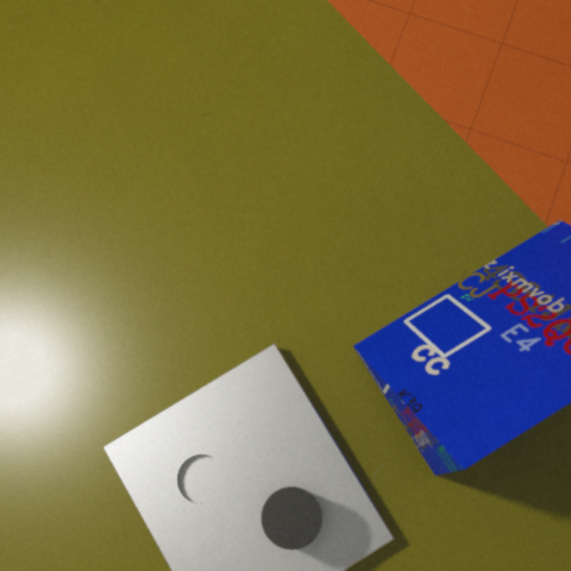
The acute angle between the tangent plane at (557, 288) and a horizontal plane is 52°.
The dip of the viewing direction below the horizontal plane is 77°.
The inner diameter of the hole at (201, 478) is 17 millimetres.
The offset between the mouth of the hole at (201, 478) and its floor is 5 millimetres.
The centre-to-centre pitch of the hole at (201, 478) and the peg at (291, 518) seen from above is 34 millimetres.
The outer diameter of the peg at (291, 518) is 19 millimetres.
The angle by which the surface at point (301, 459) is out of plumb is 90°.
